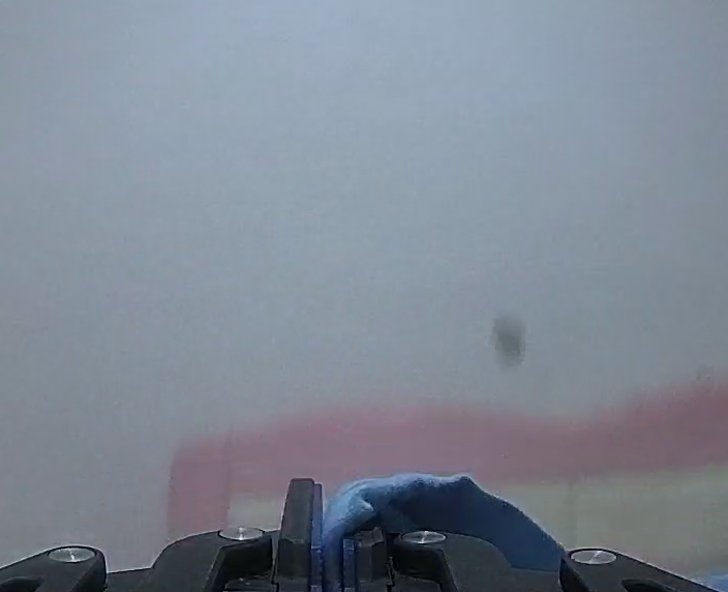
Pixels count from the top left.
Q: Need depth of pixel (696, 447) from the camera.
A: Pixel (696, 447) sits about 1373 mm away.
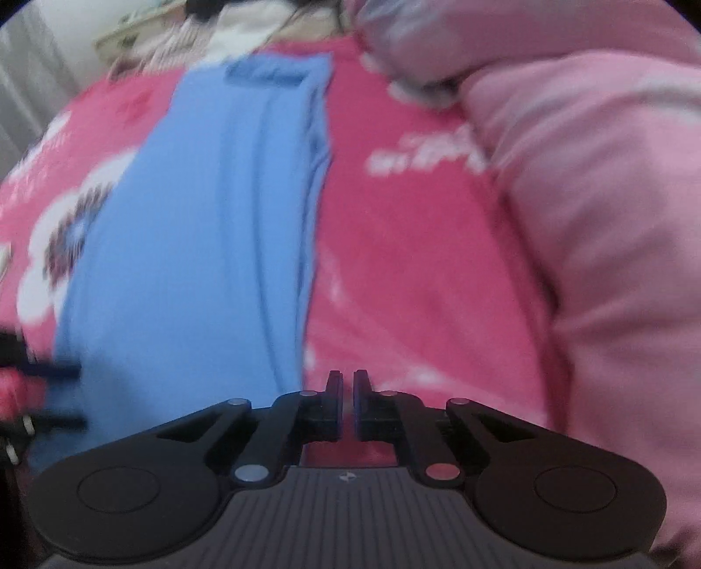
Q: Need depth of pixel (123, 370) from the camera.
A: Pixel (123, 370) sits about 184 mm away.
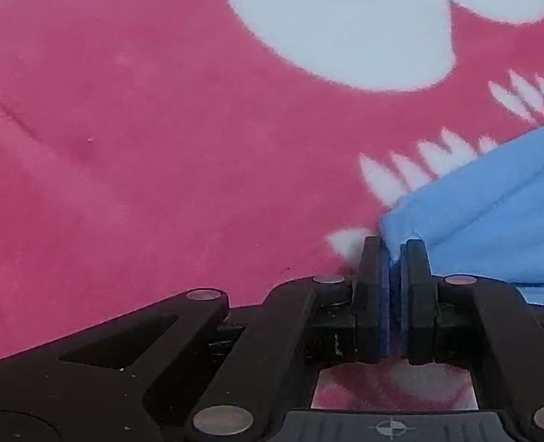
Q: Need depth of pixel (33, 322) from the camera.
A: Pixel (33, 322) sits about 131 mm away.
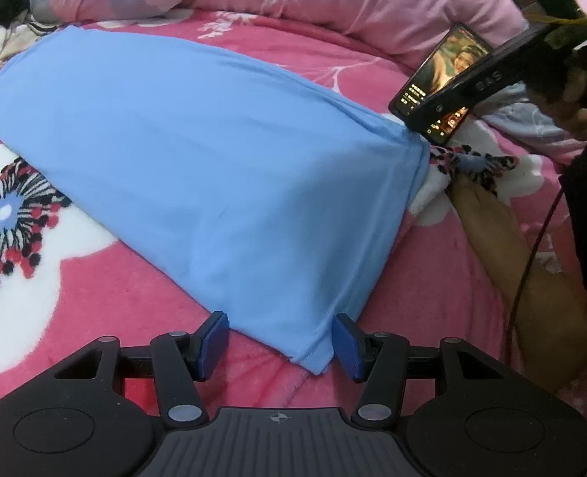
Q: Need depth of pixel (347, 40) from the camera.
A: Pixel (347, 40) sits about 365 mm away.
